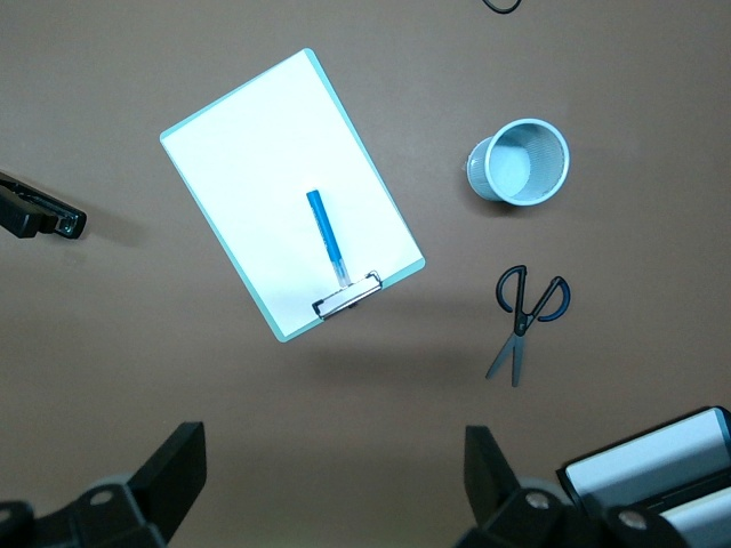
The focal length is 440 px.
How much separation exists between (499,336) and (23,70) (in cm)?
69.6

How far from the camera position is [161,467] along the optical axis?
11.9 centimetres

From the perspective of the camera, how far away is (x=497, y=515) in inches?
4.04

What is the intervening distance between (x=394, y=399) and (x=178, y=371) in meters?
0.297

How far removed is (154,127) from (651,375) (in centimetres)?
73.3

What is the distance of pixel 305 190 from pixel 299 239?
2.49 inches

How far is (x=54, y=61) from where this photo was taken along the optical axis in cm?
54.7

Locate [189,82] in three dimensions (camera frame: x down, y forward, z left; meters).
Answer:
(-0.242, 0.549, 0.225)

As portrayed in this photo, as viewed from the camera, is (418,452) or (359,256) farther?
(418,452)

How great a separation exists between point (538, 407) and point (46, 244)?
69.5 cm

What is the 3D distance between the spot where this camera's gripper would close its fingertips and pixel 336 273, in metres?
0.417

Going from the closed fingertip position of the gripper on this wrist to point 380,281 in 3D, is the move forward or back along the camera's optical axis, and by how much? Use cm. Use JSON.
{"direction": "forward", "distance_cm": 41.3}

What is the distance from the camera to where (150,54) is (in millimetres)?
545

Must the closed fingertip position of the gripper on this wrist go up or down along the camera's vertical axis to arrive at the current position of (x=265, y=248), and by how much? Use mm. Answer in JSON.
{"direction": "up", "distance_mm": 96}

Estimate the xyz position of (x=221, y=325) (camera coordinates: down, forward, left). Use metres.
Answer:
(0.067, 0.591, 0.197)

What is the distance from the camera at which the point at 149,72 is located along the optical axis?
0.548 m

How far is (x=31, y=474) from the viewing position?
622 millimetres

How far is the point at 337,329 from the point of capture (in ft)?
1.940

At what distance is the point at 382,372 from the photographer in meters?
0.599

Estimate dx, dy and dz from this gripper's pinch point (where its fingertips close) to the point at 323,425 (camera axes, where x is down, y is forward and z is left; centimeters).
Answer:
(14.6, 44.5, 5.1)

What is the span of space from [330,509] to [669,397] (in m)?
0.496

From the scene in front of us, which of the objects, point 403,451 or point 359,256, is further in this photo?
point 403,451

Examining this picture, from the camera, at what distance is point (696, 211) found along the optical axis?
56.6cm

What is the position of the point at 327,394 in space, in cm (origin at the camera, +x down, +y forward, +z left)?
(16.2, 60.3, 5.6)
